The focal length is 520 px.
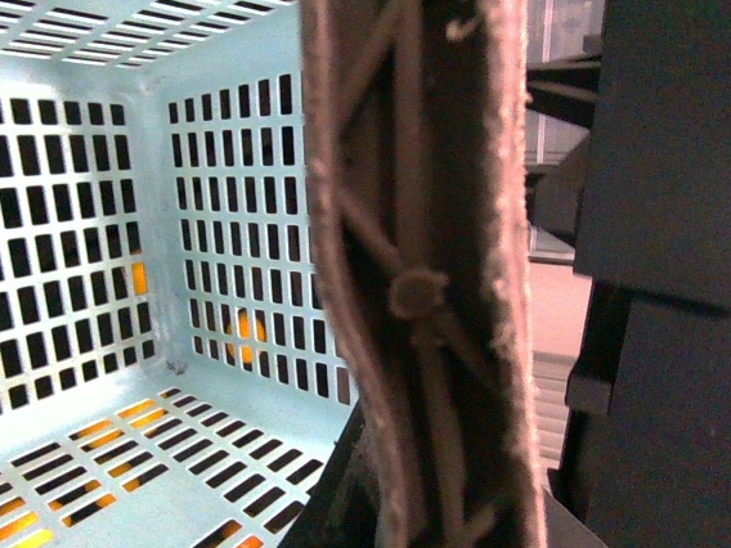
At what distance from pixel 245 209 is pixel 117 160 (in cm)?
8.7

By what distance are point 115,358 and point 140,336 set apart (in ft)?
0.068

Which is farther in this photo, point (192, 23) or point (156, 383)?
point (156, 383)

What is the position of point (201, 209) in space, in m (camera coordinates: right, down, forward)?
(-0.103, -0.041, 0.320)

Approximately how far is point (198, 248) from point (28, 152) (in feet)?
0.349

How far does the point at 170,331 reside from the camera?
35.1cm

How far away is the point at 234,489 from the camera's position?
10.36 inches

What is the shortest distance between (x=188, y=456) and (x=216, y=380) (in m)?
0.065

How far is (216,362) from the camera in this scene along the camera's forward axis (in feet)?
1.139

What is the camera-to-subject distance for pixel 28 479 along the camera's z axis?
0.880 ft

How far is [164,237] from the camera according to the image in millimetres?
336

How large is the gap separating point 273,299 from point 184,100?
0.429 feet

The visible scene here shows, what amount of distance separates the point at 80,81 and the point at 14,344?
0.151 meters

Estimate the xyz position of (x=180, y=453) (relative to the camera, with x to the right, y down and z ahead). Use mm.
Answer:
(-105, 102, 288)

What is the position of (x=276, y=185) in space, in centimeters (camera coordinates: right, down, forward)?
(-5.0, -4.9, 28.6)

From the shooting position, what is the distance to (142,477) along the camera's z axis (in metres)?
0.269

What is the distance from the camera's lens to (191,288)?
13.60 inches

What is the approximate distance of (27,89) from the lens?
266mm

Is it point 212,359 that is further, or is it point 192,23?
point 212,359

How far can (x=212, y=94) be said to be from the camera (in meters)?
0.293
